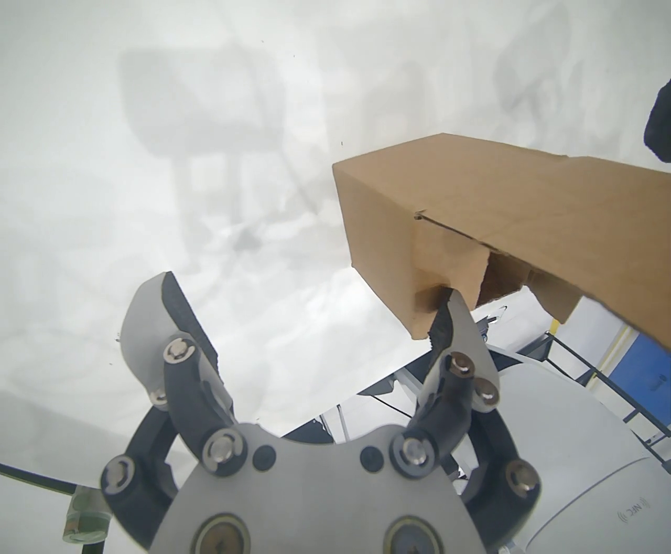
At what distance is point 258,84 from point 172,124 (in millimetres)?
44

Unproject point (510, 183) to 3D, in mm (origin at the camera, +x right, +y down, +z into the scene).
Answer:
(70, -36, 89)

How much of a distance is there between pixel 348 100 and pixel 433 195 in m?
0.079

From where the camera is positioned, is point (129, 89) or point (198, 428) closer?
point (198, 428)

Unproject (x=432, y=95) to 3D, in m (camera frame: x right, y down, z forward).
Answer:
(0.066, -0.109, 0.142)

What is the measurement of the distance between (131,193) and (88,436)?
0.757 ft

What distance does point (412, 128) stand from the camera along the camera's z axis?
0.149 metres

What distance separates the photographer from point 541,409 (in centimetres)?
35.0

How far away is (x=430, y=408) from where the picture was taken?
0.072 m

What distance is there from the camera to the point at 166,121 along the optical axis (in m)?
0.110

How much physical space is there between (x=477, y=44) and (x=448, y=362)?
0.178m

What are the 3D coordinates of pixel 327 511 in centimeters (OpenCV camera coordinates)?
(0.1, 4.7, 4.9)

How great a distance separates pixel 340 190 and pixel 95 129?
0.121 m

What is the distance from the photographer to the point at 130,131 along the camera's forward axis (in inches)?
4.20

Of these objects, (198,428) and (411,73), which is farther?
(411,73)

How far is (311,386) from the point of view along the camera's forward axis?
0.277m

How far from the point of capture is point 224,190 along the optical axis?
0.440ft

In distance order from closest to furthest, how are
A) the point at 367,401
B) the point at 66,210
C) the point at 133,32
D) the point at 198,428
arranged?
the point at 198,428
the point at 133,32
the point at 66,210
the point at 367,401

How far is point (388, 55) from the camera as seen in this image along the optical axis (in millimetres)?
123

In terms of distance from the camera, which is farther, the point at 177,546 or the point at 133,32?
the point at 133,32

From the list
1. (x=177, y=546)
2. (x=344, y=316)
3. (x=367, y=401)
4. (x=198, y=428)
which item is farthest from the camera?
(x=367, y=401)

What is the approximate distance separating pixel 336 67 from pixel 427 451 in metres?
0.159

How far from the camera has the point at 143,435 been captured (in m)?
0.075
